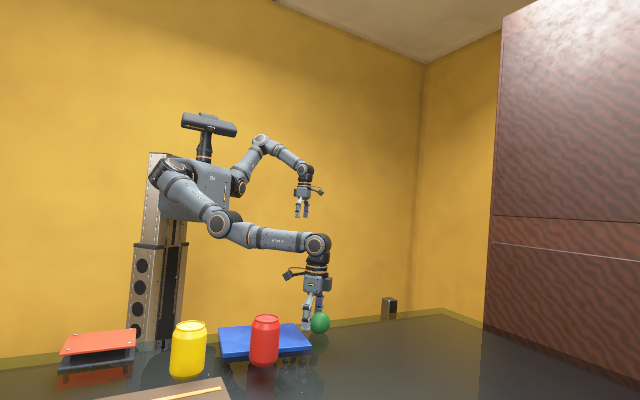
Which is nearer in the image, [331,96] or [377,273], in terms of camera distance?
[331,96]

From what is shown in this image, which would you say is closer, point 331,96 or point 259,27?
point 259,27

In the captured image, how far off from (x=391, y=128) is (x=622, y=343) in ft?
7.370

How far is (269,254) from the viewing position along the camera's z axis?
241.4 centimetres

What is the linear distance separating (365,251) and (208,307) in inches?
54.69

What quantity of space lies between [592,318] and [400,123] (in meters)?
2.205

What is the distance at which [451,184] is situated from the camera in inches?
110.41

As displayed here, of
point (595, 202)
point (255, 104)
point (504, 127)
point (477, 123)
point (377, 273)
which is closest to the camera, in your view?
point (595, 202)

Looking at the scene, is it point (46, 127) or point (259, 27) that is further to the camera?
point (259, 27)

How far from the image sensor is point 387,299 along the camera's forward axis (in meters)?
1.465

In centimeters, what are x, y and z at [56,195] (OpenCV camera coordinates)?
(-149.6, -2.6, 179.1)

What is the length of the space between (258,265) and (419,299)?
1.612 meters

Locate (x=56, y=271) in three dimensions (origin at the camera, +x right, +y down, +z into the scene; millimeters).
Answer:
(-1498, 407, 1795)

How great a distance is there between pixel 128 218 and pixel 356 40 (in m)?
2.300

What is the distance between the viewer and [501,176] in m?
1.576

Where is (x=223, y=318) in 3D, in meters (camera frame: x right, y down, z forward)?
(-0.688, 0.845, 2.251)

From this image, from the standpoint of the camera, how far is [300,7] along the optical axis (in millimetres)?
2461

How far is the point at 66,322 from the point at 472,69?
11.301 ft

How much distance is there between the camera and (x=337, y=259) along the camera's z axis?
271.4cm

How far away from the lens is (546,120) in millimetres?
1418

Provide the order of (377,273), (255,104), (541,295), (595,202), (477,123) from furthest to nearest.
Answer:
(377,273), (477,123), (255,104), (541,295), (595,202)

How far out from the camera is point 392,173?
3.005m

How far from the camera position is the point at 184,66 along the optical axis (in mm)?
2109
